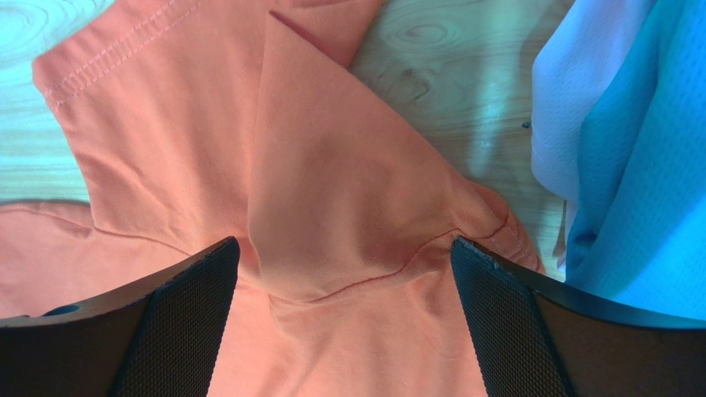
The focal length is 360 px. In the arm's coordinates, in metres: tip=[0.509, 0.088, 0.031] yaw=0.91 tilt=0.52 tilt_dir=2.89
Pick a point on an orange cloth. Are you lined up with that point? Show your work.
Orange cloth: at (236, 142)
Where the gripper would land: (348, 235)
Offset right in the picture ≈ -0.052 m
Offset up in the picture ≈ 0.036 m
Picture right, in the arm's axes = (cos(yaw), sin(yaw)) = (cos(0.91), sin(0.91)) = (0.614, 0.790)
Picture up, in the arm's axes = (-sin(yaw), cos(yaw)) = (-0.790, 0.614)
Move = offset right · picture right + offset up · picture up = -0.052 · (0.614, 0.790) + 0.036 · (-0.790, 0.614) = (-0.060, -0.019) m
Goal = tip + move = (0.509, 0.088) + (-0.060, -0.019) = (0.449, 0.069) m
Length of the move = √((-0.060)² + (-0.019)²) = 0.063 m
Lined up (within 0.02 m)? 0.063 ≥ 0.02, so no
